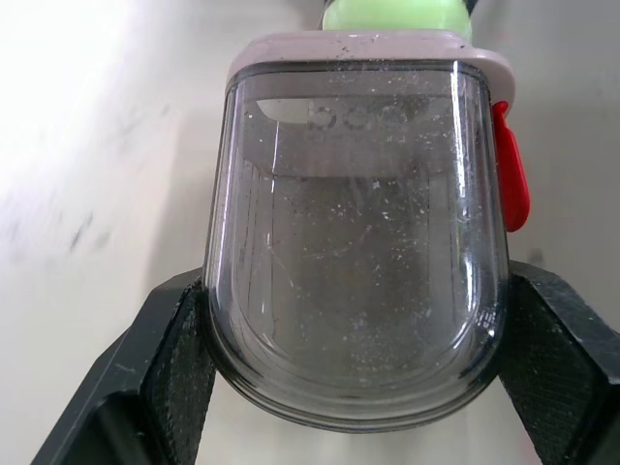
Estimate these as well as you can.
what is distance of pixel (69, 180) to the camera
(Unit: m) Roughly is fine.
0.14 m
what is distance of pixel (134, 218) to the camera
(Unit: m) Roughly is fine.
0.13 m
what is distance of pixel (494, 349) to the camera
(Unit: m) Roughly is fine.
0.07 m
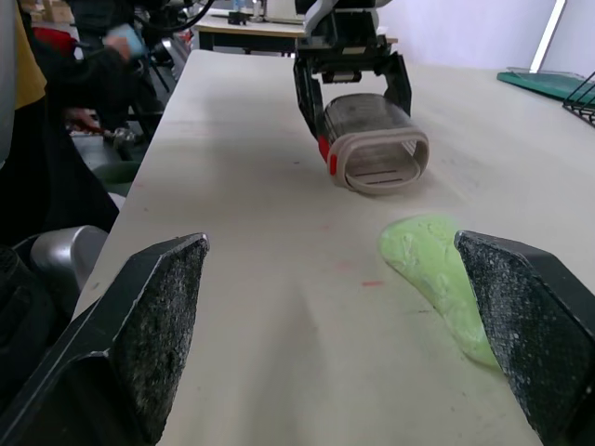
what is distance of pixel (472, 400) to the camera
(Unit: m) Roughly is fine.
0.13 m
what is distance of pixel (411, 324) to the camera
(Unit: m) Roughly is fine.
0.16 m
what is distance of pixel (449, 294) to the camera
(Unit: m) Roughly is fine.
0.16 m
